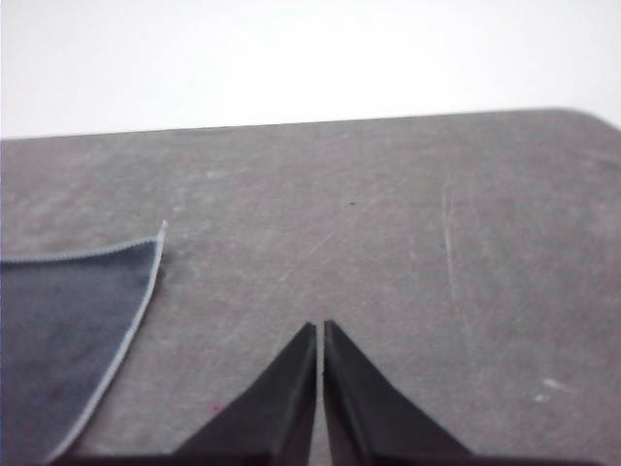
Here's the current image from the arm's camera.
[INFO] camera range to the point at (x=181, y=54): 651 millimeters.
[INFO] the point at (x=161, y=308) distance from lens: 331 millimeters.
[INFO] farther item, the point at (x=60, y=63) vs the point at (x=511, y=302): The point at (x=60, y=63).
